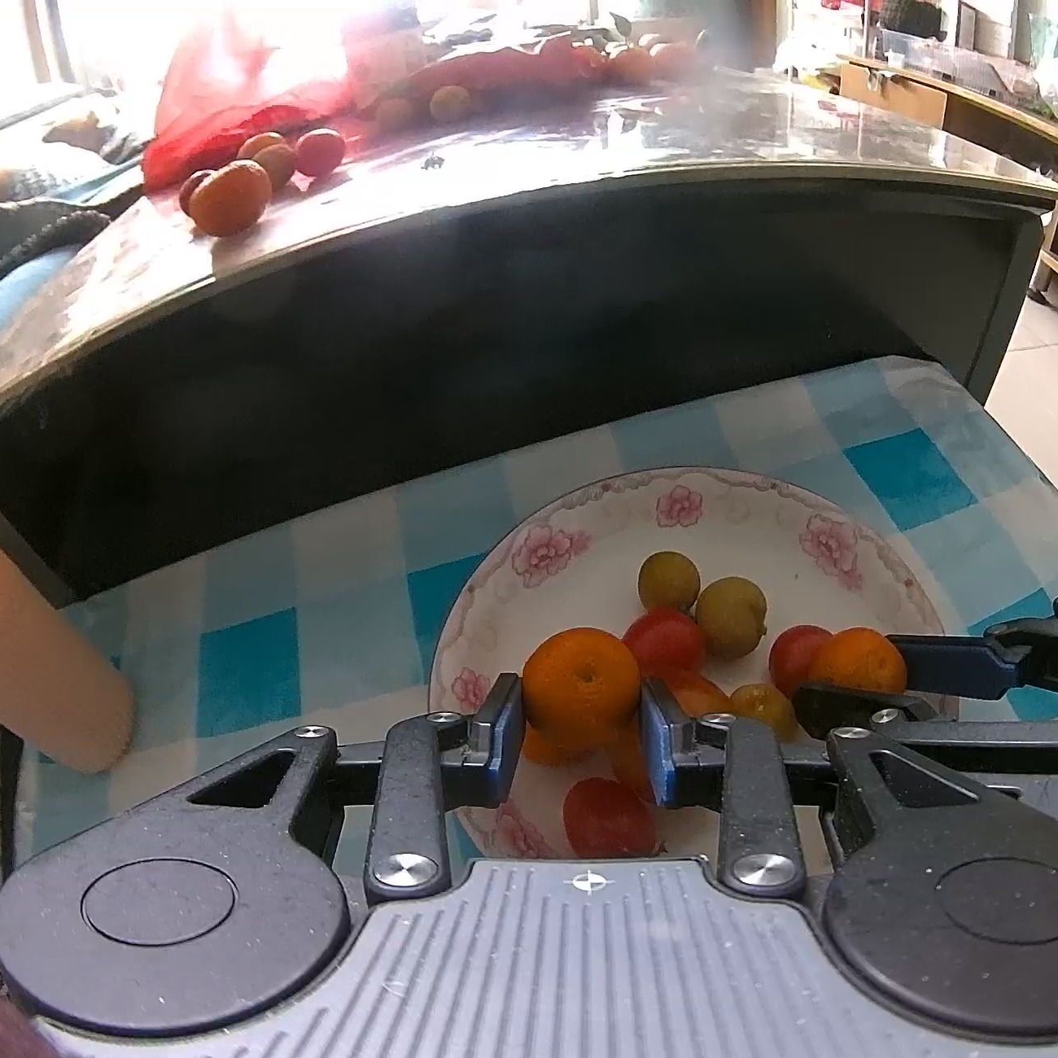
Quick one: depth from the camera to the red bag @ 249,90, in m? It's about 0.401 m away.
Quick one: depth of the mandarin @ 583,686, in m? It's about 0.143 m away.
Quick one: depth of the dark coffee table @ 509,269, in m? It's about 0.219 m away.
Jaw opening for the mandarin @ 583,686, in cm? Just about 3.0 cm.
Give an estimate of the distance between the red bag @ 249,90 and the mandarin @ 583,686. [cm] It's about 64.7 cm.
